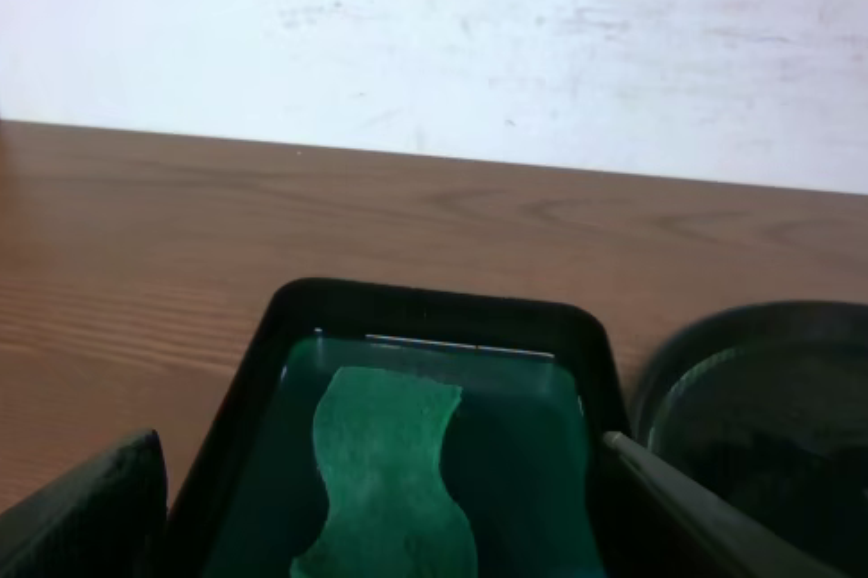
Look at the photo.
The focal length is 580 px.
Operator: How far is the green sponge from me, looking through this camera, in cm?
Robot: 22.5 cm
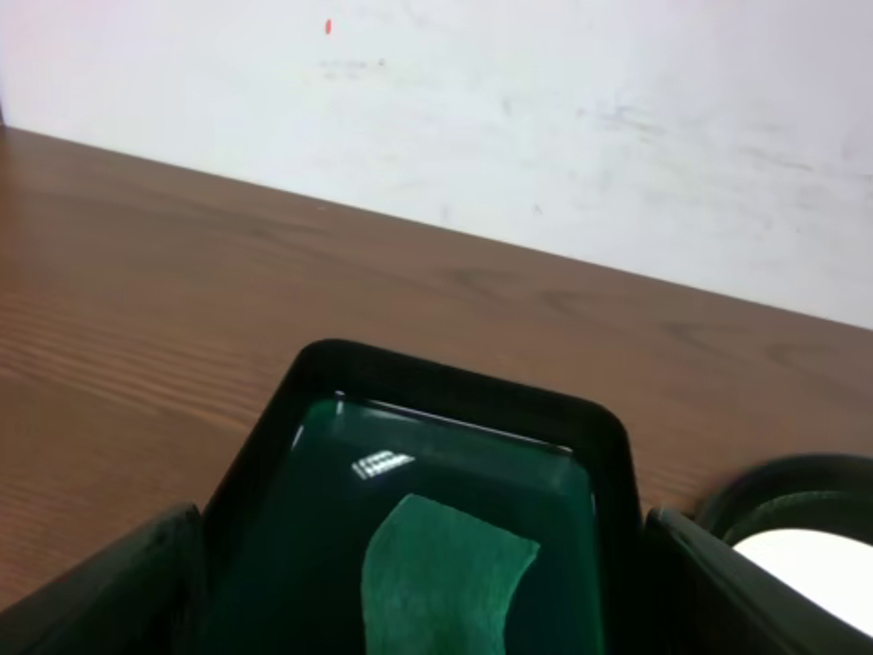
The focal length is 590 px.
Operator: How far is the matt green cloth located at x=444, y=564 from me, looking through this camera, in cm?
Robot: 24.9 cm
